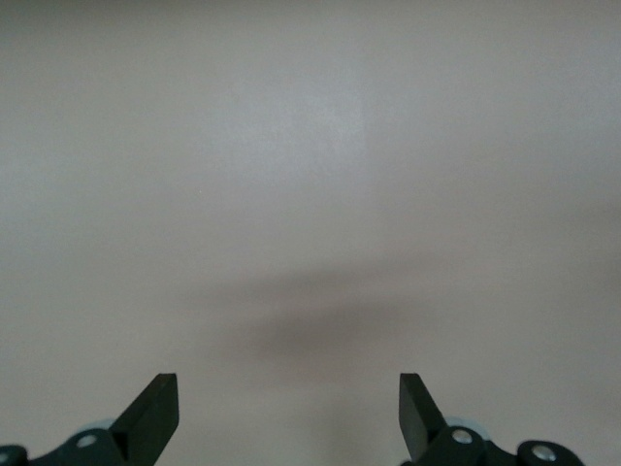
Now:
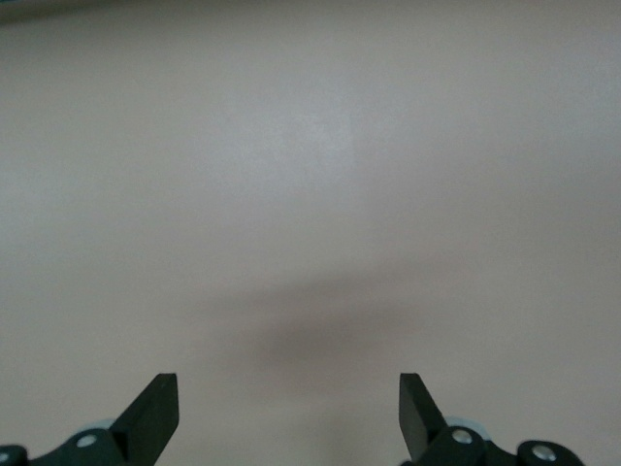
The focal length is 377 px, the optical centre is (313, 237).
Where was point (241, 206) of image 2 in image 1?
[247, 188]
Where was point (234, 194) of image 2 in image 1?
[240, 176]
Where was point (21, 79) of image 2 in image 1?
[21, 49]
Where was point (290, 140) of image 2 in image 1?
[300, 121]
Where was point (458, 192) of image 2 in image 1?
[470, 180]
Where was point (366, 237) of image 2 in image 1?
[374, 223]
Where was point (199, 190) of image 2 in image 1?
[205, 171]
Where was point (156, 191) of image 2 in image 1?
[161, 171]
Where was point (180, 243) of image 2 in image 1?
[185, 224]
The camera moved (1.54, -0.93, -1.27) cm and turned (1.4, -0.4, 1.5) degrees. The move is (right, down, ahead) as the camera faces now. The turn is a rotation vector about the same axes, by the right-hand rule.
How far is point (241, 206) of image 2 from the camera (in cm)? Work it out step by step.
In image 1: (247, 188)
Lens distortion: small
Corrected for the turn = (247, 188) rotated by (-1.4, 0.4, -1.5) degrees = (249, 199)
Disparity in x = 249 - 241 = 8 px, too small to triangulate
Depth by eye ≈ 60.2 cm
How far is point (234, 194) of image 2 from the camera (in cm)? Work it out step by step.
In image 1: (240, 176)
Lens distortion: small
Corrected for the turn = (240, 176) rotated by (-1.4, 0.4, -1.5) degrees = (242, 187)
Disparity in x = 242 - 234 = 8 px, too small to triangulate
Depth by eye ≈ 60.0 cm
